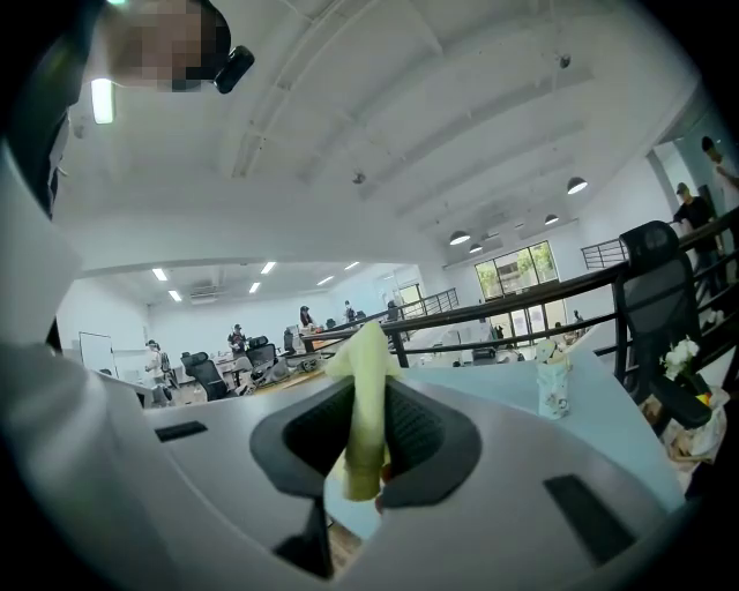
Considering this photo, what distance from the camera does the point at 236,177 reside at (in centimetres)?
182.3

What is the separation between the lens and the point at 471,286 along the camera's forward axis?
241.66 inches

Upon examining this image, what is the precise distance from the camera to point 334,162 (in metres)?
2.42

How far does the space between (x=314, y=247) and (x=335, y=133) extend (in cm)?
182.2

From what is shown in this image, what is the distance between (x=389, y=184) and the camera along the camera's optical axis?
361.1cm

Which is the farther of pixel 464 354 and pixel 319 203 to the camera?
pixel 464 354

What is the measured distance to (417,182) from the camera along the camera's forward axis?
3749 millimetres

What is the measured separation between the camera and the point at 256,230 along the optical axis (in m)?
1.99

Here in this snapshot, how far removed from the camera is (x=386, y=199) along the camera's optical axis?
165.77 inches

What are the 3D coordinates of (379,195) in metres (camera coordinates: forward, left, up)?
(3.991, -0.228, 2.268)

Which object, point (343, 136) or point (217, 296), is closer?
point (343, 136)

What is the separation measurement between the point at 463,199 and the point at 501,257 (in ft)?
8.71

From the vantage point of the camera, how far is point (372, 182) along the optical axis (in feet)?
11.64

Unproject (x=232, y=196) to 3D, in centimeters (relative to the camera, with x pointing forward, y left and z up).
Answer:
(177.8, 184.6, 120.1)

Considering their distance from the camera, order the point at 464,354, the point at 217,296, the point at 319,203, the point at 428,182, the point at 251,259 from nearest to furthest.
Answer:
the point at 251,259 < the point at 319,203 < the point at 428,182 < the point at 217,296 < the point at 464,354

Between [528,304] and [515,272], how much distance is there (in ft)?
20.64

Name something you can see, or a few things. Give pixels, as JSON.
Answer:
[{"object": "cloth", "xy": [365, 404]}]

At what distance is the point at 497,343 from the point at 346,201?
148.35 inches
